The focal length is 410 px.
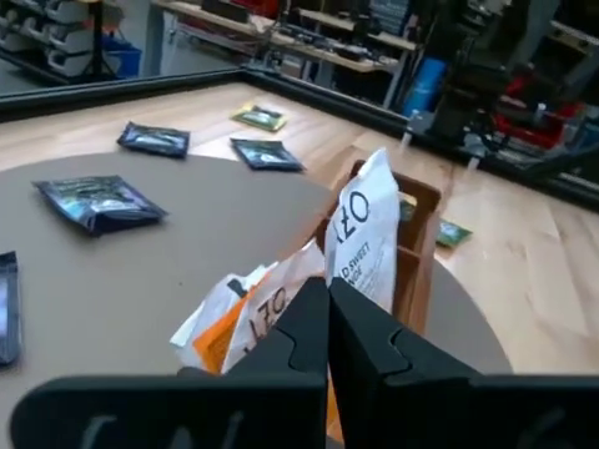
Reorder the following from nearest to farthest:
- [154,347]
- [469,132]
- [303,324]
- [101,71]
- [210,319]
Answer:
[303,324] → [210,319] → [154,347] → [469,132] → [101,71]

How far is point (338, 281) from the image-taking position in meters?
0.10

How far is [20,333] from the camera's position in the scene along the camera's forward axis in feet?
0.60

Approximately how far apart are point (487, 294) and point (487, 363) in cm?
8.3

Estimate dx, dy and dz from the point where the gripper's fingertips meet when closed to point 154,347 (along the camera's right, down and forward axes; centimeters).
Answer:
(-8.0, 4.1, 8.8)

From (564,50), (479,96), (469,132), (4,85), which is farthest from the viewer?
(4,85)

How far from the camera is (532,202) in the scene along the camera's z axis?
1.806ft

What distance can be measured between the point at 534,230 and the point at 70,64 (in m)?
2.97

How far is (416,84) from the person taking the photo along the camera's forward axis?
3.66 meters

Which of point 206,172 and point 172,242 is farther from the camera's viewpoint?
point 206,172

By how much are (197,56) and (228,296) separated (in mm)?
4206

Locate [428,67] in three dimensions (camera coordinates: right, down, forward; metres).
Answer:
(1.143, -1.387, 3.601)

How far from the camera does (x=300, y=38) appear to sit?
6.483 feet

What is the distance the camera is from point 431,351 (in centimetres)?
6.6

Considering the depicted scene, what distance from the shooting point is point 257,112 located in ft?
1.86

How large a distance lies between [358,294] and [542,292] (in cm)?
32.6

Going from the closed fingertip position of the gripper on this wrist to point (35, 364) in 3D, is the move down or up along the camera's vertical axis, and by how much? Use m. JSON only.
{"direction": "down", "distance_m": 0.042}

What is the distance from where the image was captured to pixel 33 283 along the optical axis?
0.21m

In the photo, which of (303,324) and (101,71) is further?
(101,71)

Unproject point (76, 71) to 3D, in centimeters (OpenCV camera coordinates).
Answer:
(-149.9, -102.9, 267.3)

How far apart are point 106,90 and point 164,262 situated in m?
0.30

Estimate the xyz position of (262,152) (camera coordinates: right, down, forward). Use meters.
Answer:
(-0.040, -0.078, 0.439)

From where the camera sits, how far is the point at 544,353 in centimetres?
27.6

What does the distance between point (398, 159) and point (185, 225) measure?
1.180 ft

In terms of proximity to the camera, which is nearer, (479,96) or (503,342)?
(503,342)

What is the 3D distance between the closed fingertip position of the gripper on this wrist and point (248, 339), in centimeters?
3.8

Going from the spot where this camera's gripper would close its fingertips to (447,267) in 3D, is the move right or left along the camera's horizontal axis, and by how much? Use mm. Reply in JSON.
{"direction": "right", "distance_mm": 117}
